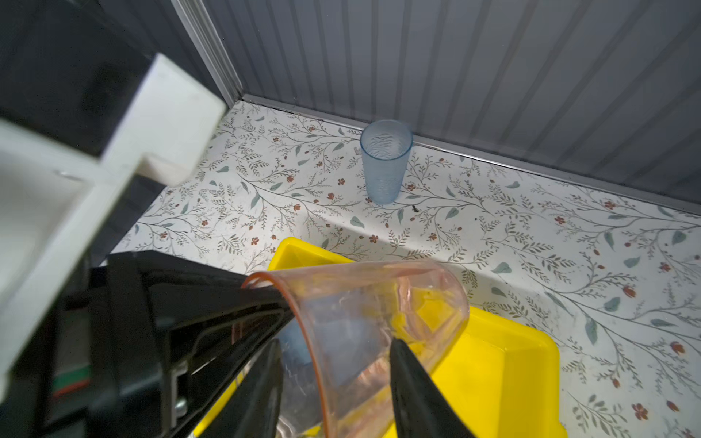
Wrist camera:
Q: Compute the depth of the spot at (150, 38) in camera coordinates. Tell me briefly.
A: The spot at (150, 38) sits about 0.521 meters away.
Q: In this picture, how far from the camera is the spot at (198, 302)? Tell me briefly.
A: I'd estimate 0.096 meters.
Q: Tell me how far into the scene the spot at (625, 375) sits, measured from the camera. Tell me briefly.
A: Somewhere near 0.328 meters.
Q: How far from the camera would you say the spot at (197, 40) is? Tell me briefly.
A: The depth is 0.605 meters.
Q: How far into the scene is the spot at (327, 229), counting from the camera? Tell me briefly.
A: That's 0.485 meters.
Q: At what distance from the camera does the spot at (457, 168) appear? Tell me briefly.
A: The spot at (457, 168) sits about 0.511 meters away.
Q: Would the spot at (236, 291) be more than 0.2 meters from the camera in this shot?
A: no
